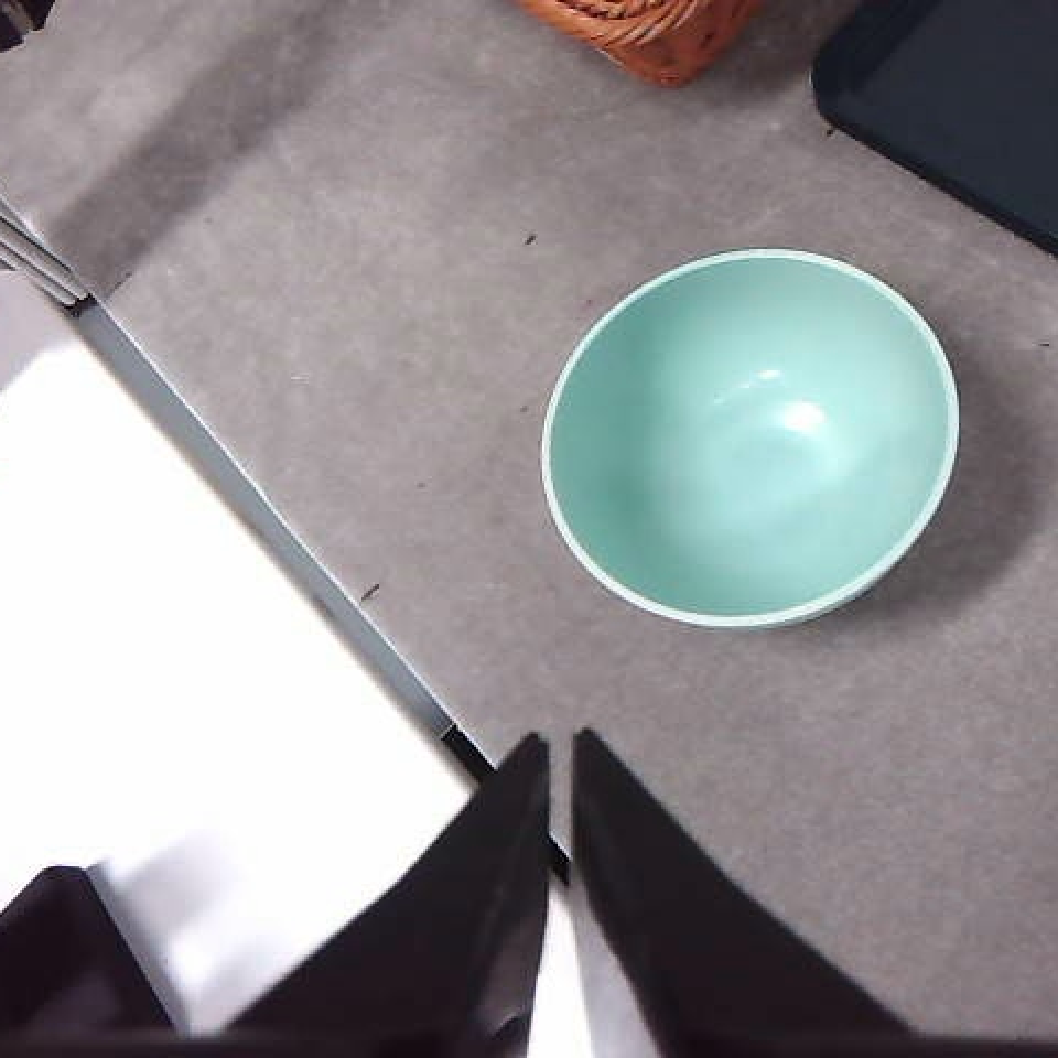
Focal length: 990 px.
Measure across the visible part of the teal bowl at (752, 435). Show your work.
Actual size ≈ 12.3 cm
Opposite edges: (543, 439), (957, 439)
Apparent size = 957 - 543 = 414 px
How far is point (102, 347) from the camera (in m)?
0.476
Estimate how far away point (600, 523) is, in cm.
32.0
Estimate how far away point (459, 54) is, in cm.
45.7
